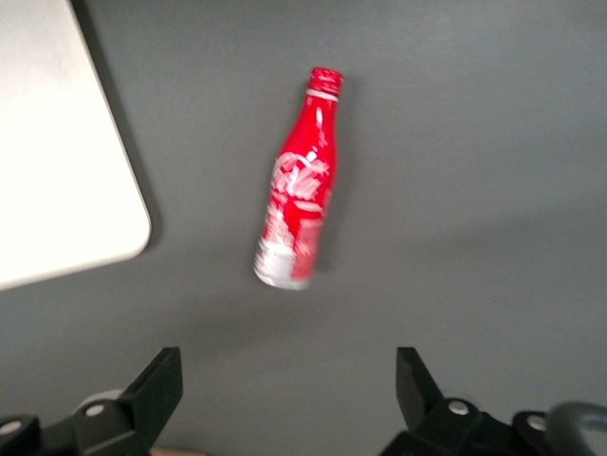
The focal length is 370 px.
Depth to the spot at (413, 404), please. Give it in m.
0.113 meters
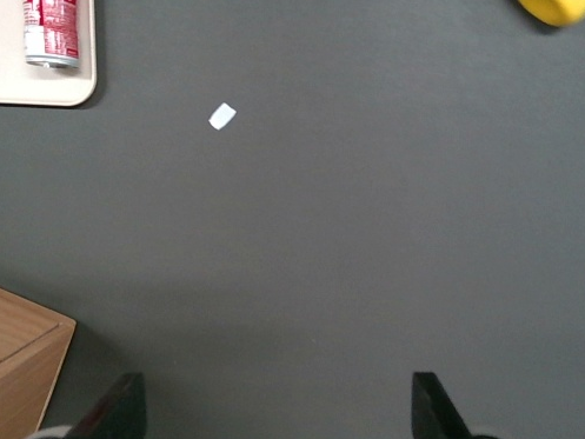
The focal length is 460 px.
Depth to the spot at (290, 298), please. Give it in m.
0.554 meters
